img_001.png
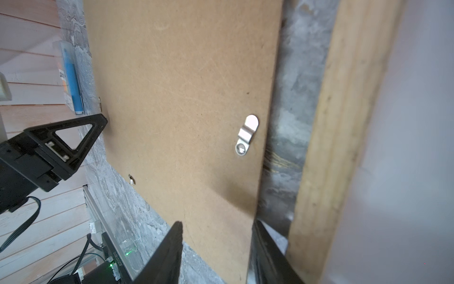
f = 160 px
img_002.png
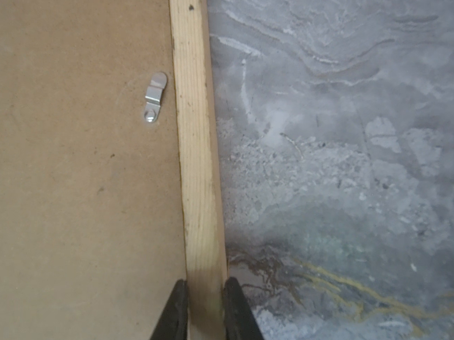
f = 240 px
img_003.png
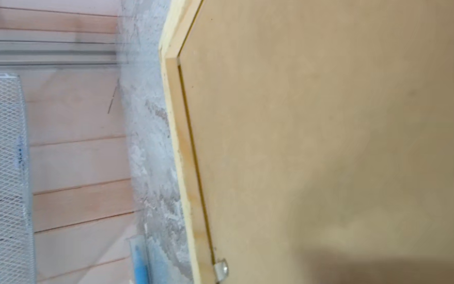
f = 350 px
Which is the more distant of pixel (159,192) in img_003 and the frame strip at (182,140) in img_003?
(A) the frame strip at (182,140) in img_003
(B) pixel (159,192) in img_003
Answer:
(B) pixel (159,192) in img_003
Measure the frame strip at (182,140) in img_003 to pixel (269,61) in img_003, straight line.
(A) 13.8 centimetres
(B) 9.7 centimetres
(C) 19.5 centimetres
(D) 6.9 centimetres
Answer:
(B) 9.7 centimetres
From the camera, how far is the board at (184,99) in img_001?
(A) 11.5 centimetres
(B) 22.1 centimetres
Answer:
(A) 11.5 centimetres
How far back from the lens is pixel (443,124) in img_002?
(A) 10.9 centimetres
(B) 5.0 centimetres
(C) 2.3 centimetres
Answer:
(A) 10.9 centimetres
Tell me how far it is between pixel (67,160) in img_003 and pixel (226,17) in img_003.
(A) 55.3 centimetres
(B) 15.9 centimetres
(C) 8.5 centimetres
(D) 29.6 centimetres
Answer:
(A) 55.3 centimetres
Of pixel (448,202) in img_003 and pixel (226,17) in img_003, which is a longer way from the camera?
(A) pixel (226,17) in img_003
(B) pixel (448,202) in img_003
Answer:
(A) pixel (226,17) in img_003
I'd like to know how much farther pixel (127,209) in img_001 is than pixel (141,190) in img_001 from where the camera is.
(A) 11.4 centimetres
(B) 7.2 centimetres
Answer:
(B) 7.2 centimetres
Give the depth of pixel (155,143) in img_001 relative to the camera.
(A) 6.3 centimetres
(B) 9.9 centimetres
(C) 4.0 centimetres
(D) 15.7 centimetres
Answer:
(D) 15.7 centimetres
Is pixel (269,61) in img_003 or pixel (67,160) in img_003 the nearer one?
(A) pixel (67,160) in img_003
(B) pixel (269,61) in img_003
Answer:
(B) pixel (269,61) in img_003
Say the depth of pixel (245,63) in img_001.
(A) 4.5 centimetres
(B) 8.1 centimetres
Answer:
(B) 8.1 centimetres
